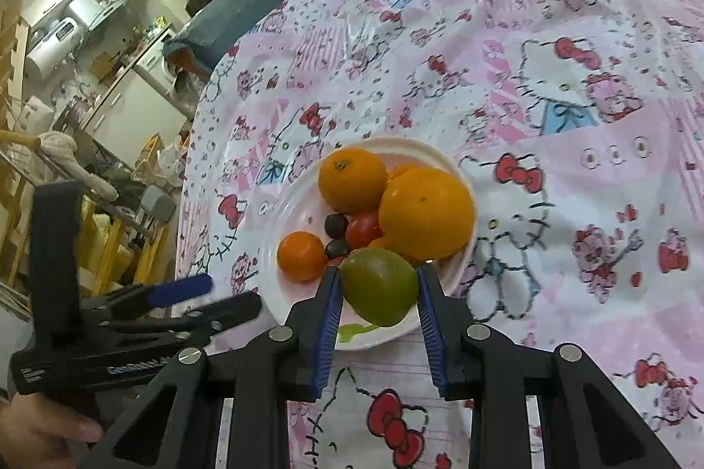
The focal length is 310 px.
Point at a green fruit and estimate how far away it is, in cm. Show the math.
Position in the image: (379, 283)
Edge pixels: (344, 259), (409, 309)
Apparent span = sqrt((409 - 344)^2 + (309 - 259)^2) = 82 px
Real span ≈ 3.1 cm
Distance = focal length * real span / apparent span = 310 * 3.1 / 82 = 11.7 cm
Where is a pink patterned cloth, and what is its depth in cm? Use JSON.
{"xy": [605, 79], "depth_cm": 20.9}
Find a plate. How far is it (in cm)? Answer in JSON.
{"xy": [301, 208], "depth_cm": 30.9}
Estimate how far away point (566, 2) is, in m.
0.261
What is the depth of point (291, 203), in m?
0.307
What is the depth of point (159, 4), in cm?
189.0
